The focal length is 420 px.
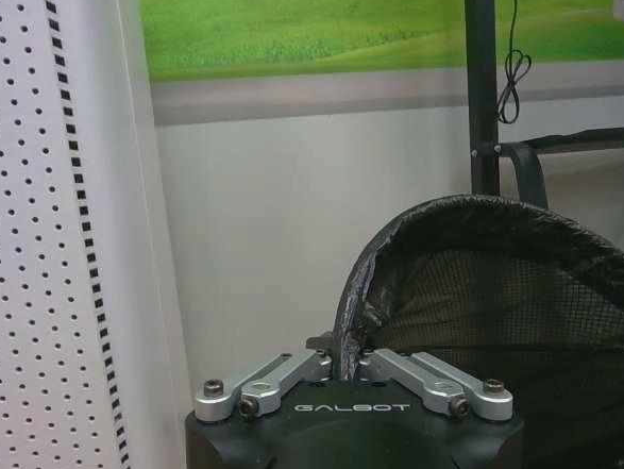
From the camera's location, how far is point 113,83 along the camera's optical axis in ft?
1.313

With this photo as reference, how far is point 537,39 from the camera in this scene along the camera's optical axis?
96.3 cm

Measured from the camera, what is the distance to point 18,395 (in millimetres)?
359

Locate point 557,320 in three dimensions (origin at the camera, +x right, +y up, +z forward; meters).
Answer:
(0.164, -0.057, 0.273)

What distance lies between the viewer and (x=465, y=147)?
960 millimetres

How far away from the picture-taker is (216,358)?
2.982 feet

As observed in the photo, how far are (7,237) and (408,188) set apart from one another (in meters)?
0.768

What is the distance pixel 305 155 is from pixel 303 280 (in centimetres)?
27.1

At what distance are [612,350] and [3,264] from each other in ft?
1.516

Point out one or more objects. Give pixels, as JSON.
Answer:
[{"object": "black mesh trash bin", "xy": [508, 306]}]

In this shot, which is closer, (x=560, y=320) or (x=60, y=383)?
(x=560, y=320)

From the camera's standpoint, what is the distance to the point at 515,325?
10.94 inches

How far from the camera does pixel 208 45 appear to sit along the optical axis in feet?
2.787

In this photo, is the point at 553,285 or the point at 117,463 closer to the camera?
the point at 553,285

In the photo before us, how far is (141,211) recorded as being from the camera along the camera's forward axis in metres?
0.459

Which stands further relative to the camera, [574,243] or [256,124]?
[256,124]

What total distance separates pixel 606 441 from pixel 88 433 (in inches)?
15.98

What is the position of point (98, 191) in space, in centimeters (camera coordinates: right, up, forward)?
(-18.8, 3.7, 36.9)
